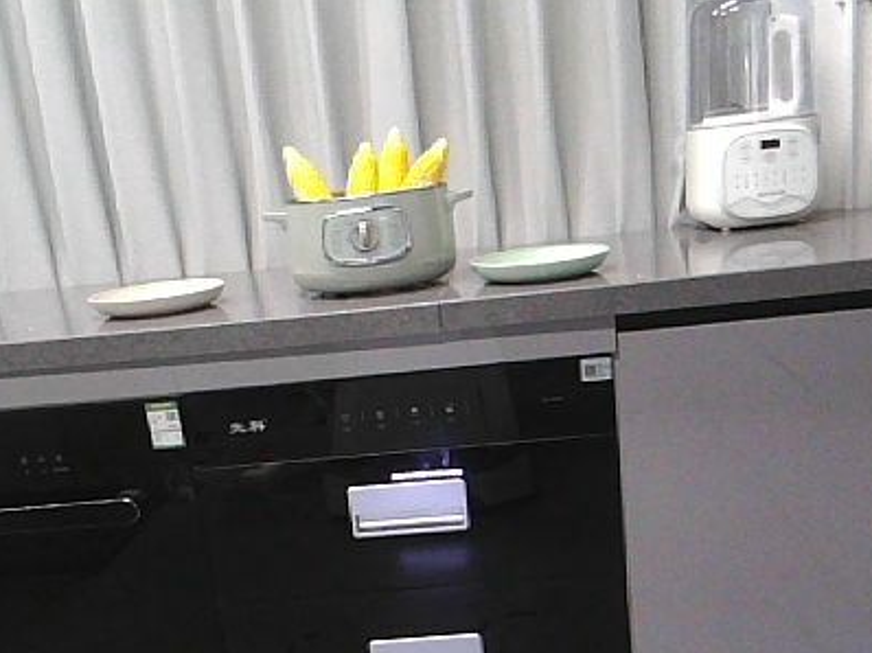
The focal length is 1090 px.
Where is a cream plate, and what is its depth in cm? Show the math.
Position in the image: (158, 296)
Edges: (91, 306), (221, 291)
Size in the image = sqrt((221 - 91)**2 + (306 - 291)**2) = 131 px
True size ~ 18.2 cm
Distance from the camera = focal length * true size / size in the image = 1090 * 18.2 / 131 = 151.4 cm
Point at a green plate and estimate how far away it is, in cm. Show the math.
Position in the image: (540, 261)
Edges: (472, 264), (603, 264)
Size in the image = 603 - 472 = 131 px
True size ~ 18.4 cm
Distance from the camera = focal length * true size / size in the image = 1090 * 18.4 / 131 = 153.1 cm
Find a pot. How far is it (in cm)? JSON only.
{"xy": [371, 239], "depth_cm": 146.5}
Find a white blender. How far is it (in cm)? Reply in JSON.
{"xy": [748, 115], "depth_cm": 177.9}
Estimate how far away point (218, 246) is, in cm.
203.1
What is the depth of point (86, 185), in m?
2.010
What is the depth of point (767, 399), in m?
1.428
